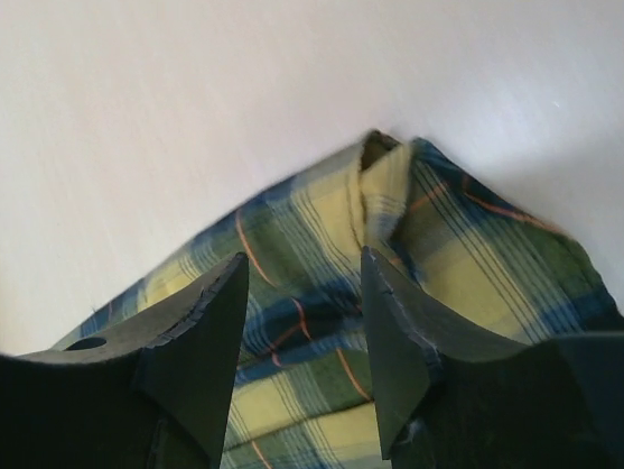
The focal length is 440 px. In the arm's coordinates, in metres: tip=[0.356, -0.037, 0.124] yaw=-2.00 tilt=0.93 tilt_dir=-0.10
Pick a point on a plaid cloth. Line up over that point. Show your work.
Plaid cloth: pixel (497, 264)
Spot straight below the gripper: (362, 242)
Error right in the picture ≈ 0.058 m
Error up in the picture ≈ -0.010 m
Picture right, in the arm's axes = (cos(yaw), sin(yaw)) = (cos(-2.00), sin(-2.00)) = (-0.416, -0.909)
Picture up, in the arm's axes = (-sin(yaw), cos(yaw)) = (0.909, -0.416)
Move = error right × picture right + error up × picture up = 0.058 × (-0.416, -0.909) + (-0.010) × (0.909, -0.416) = (-0.033, -0.049) m
Target = tip + move = (0.356, -0.037) + (-0.033, -0.049) = (0.323, -0.086) m
Distance to move = √((-0.033)² + (-0.049)²) = 0.059 m
Lined up before the move (within 0.02 m)? 0.059 ≥ 0.02, so no
